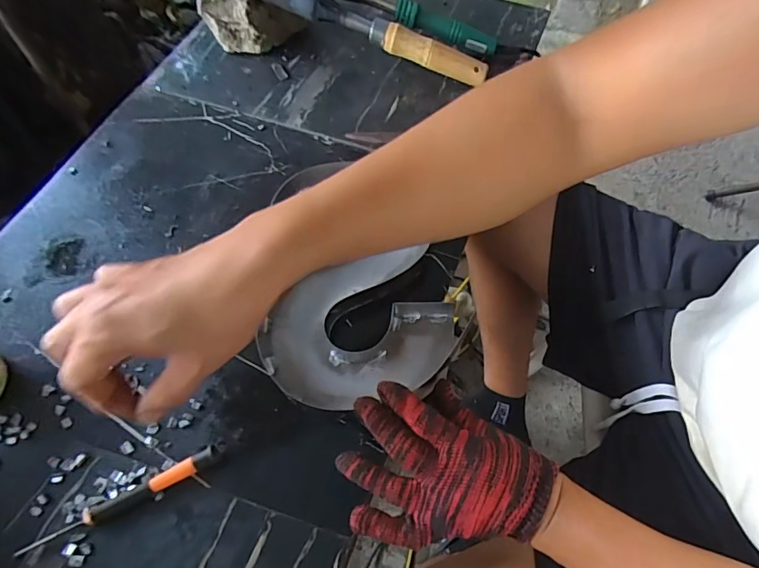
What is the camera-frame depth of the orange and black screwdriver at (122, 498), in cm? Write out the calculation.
Opposite edges: (14, 557), (222, 450)
True size across the line of sight ≈ 17.1 cm
Size in pixels = √((222 - 14)² + (557 - 450)²) = 234 px
Focal length ≈ 470 px
Distance from the camera = focal length × true size / size in pixels = 470 × 17.1 / 234 = 34.3 cm
